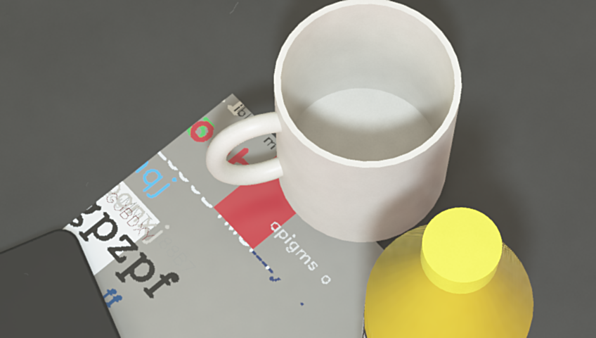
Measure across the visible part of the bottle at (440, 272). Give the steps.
True span ≈ 6.4 cm
Opposite edges: (370, 272), (526, 272)
Apparent span = 526 − 370 = 156 px
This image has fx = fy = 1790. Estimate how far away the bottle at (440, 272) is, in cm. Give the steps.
Depth = focal length × true span ÷ apparent span = 1790 × 6.4 ÷ 156 = 73.4 cm
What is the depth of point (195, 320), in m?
0.890
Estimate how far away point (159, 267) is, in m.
0.901
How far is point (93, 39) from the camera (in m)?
0.952
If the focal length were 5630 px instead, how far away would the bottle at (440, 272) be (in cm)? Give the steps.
Depth = focal length × true span ÷ apparent span = 5630 × 6.4 ÷ 156 = 231.0 cm
